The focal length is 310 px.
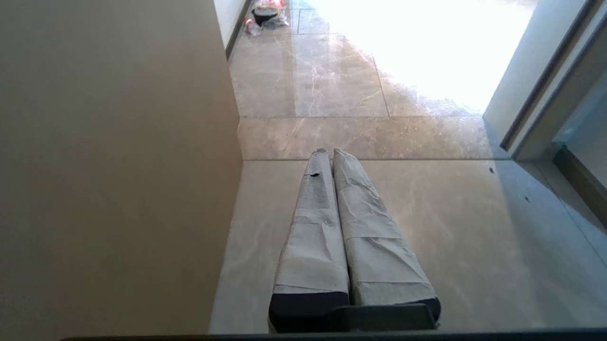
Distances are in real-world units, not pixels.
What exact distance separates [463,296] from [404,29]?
5.280ft

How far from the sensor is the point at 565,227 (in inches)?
34.88

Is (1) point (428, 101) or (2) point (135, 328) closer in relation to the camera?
(2) point (135, 328)

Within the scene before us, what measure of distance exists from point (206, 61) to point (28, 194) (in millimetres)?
552

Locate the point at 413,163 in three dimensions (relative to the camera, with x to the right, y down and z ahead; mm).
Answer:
(384, -42, 1079)

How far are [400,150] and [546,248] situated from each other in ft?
1.687

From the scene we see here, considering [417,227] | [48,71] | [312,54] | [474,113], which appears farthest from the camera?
[312,54]

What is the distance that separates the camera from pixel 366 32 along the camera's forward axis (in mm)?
1823

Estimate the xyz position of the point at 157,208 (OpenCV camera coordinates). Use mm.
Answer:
(-238, 54, 501)

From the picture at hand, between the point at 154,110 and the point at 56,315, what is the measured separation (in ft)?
1.020

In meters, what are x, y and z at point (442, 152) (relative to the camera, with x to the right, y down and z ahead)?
(0.501, -0.081, 1.109)

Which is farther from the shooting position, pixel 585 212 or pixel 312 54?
pixel 312 54

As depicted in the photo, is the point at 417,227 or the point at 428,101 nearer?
the point at 417,227

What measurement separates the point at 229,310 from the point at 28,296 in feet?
1.738

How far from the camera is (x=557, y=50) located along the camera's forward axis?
854mm

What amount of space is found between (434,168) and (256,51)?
116.4cm

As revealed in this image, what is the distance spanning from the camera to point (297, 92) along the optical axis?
1.403 metres

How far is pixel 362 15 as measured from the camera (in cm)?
200.8

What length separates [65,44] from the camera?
319 millimetres

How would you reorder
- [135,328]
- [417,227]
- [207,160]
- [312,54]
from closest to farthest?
[135,328] → [207,160] → [417,227] → [312,54]

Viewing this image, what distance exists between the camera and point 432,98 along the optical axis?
1.343m

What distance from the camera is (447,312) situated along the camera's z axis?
2.421 feet

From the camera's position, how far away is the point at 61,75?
313 mm
